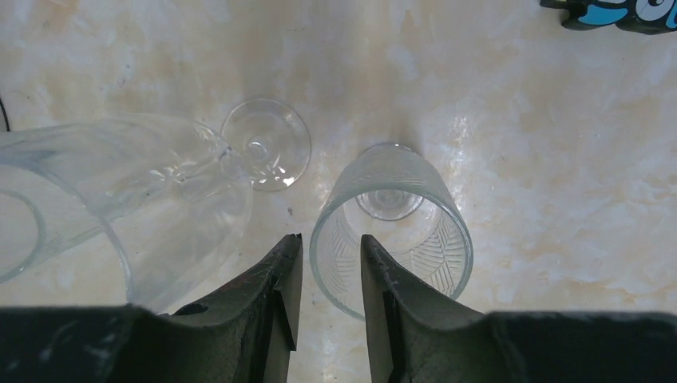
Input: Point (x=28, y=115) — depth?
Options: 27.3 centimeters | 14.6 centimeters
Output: 27.3 centimeters
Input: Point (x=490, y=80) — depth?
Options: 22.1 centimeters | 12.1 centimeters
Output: 22.1 centimeters
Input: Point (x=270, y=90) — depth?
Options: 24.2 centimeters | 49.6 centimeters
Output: 24.2 centimeters
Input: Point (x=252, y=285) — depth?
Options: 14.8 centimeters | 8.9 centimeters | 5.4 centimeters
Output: 8.9 centimeters
